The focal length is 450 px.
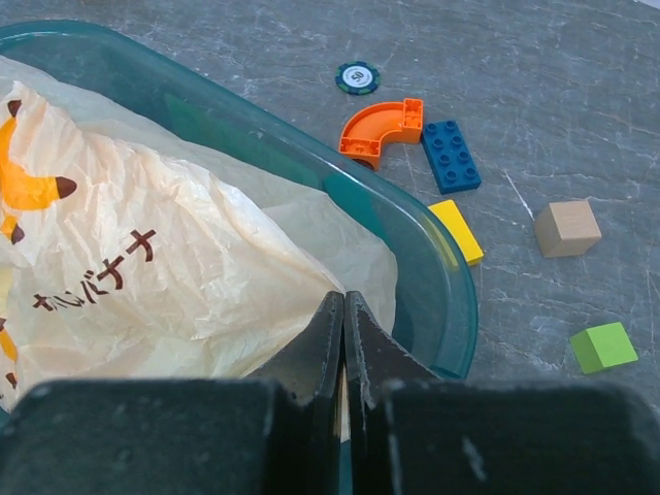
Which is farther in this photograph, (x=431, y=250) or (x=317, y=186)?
(x=317, y=186)

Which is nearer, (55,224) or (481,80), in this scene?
(55,224)

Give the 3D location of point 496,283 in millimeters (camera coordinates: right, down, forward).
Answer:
(119, 25, 311)

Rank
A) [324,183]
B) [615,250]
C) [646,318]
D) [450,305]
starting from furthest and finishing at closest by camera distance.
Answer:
[615,250]
[646,318]
[324,183]
[450,305]

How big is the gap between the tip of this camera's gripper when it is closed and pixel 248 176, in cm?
6.8

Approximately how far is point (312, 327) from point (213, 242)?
0.048m

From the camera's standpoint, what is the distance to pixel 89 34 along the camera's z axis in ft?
0.972

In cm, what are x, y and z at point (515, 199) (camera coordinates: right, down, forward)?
(14.5, -3.8, 34.3)

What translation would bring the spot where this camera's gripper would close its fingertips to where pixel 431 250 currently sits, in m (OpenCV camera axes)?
(0.048, -0.016, 0.081)

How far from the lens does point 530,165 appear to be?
0.358 meters

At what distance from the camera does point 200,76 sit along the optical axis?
0.289 m

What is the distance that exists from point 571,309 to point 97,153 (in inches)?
11.80

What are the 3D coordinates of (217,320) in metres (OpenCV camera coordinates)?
(-0.035, 0.023, 0.140)

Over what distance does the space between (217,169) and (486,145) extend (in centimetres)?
26.5

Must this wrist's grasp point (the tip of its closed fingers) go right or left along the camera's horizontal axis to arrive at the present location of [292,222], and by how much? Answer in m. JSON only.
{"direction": "left", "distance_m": 0.020}

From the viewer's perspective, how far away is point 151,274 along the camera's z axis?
133 mm

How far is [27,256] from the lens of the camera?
0.429 ft

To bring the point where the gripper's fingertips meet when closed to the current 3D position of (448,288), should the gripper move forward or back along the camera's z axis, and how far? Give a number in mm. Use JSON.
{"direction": "forward", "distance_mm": 72}

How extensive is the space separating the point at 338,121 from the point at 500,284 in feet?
0.611

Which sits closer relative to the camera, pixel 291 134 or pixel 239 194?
pixel 239 194

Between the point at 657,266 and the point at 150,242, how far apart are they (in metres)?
0.350

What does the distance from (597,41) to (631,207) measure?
0.638 ft

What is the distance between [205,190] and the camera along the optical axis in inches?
5.55

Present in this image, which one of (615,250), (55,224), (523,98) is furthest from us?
(523,98)

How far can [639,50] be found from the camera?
1.389ft

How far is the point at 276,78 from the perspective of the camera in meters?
0.397

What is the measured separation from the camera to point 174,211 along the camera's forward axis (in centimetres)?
13.7
